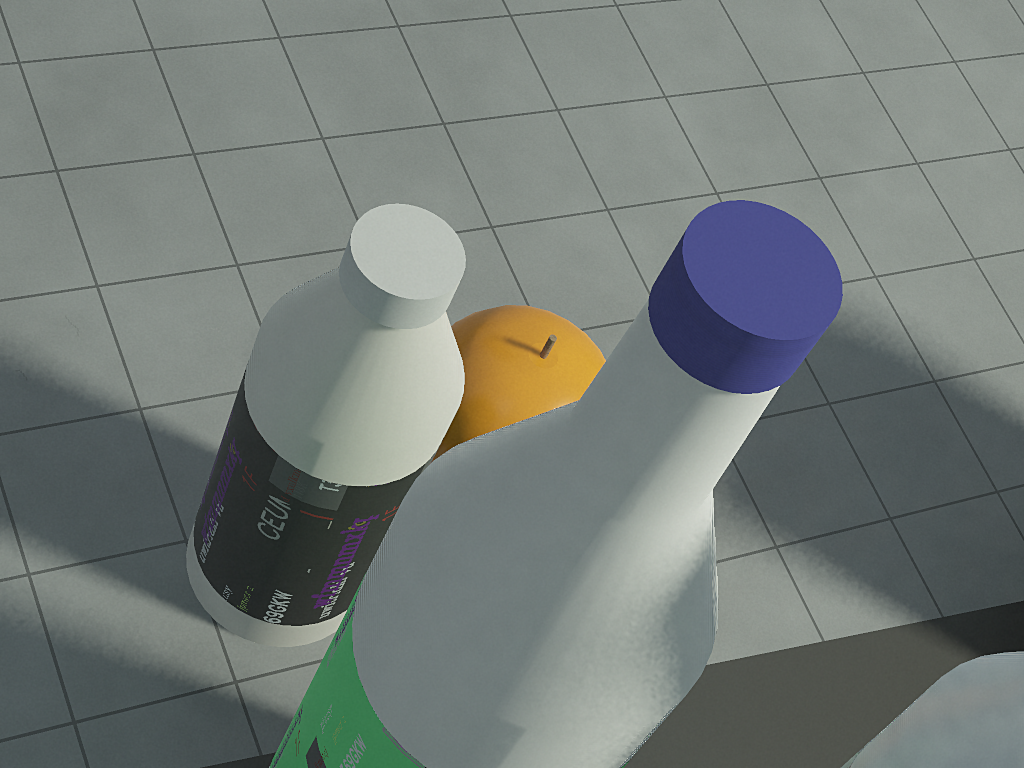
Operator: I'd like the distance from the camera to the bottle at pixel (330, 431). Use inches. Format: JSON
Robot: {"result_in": 20.1}
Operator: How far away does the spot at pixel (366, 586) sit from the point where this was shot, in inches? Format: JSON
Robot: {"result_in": 17.3}
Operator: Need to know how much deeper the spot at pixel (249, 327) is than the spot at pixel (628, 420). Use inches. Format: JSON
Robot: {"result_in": 12.2}
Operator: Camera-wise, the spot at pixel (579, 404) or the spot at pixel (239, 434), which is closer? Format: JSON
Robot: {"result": "spot at pixel (579, 404)"}
